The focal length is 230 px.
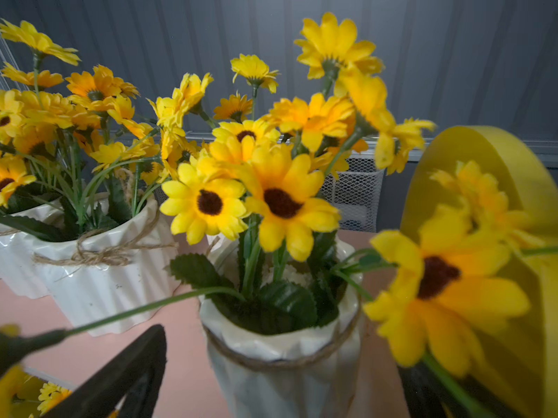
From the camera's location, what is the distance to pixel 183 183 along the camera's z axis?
0.347 ft

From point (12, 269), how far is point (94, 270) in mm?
114

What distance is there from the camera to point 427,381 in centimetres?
7.5

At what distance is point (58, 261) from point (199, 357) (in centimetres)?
11.4

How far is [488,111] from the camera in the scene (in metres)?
0.352

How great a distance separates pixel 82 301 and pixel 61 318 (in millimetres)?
63

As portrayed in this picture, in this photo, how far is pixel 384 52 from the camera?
1.150 feet

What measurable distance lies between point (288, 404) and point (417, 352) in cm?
6.3

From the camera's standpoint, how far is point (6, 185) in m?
0.154

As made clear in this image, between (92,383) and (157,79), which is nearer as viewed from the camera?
(92,383)

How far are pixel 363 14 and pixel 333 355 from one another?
41.5 centimetres

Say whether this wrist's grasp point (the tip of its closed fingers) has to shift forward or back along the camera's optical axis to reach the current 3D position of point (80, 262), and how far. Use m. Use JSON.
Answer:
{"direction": "forward", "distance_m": 0.065}

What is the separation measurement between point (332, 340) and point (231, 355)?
0.041 m

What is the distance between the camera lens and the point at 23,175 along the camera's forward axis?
0.485 ft

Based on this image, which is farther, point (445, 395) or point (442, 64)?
point (442, 64)

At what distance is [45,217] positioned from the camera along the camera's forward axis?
0.180 metres

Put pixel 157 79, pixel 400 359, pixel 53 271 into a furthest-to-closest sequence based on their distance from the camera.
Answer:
pixel 157 79, pixel 53 271, pixel 400 359

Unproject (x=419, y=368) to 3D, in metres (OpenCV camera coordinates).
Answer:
(0.046, 0.048, 0.076)

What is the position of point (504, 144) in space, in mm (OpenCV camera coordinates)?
(92, -24, 93)

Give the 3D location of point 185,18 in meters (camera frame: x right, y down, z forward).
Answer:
(-0.161, -0.308, 0.406)

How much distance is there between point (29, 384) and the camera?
31.1 cm

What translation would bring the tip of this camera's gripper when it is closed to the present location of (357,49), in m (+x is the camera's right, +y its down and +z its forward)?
(0.031, -0.114, 0.004)

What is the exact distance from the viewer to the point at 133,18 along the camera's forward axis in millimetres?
432

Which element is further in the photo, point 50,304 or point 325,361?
point 50,304

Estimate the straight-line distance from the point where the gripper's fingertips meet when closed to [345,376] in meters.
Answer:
0.032

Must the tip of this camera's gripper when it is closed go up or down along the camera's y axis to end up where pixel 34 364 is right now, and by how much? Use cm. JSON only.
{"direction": "down", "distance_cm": 6.0}

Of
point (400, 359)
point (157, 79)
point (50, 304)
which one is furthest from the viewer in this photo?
point (157, 79)
